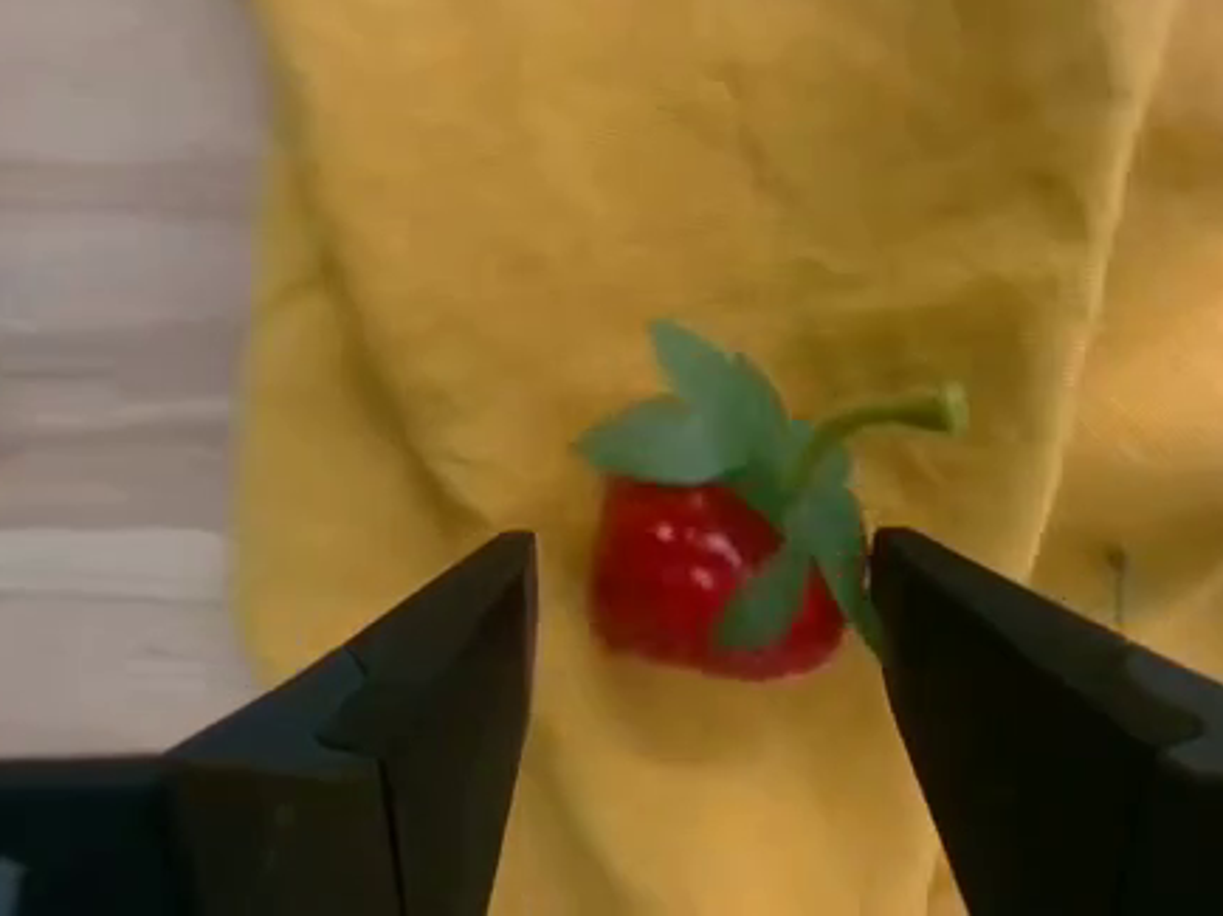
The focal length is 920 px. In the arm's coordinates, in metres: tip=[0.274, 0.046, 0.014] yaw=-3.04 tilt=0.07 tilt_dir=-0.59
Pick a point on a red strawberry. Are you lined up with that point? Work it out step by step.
Red strawberry: at (686, 573)
Spot straight below the gripper: (716, 565)
Gap right in the picture ≈ -0.004 m
Gap up in the picture ≈ 0.001 m
Picture right, in the arm's axes = (cos(yaw), sin(yaw)) = (cos(-3.04), sin(-3.04)) = (-0.995, -0.101)
Picture up, in the arm's axes = (-sin(yaw), cos(yaw)) = (0.101, -0.995)
Move = gap right × picture right + gap up × picture up = -0.004 × (-0.995, -0.101) + 0.001 × (0.101, -0.995) = (0.004, -0.001) m
New position = tip + move = (0.274, 0.046) + (0.004, -0.001) = (0.278, 0.045) m
Length of the move = √(0.004² + (-0.001)²) = 0.004 m
Lined up (within 0.02 m)? 0.004 < 0.02, so yes
